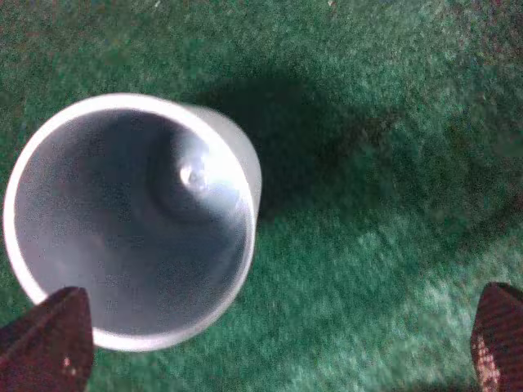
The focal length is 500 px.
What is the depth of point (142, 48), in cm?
24.6
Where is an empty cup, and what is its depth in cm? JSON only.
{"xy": [131, 221], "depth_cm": 22.2}
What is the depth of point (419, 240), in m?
0.252
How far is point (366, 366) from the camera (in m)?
0.264
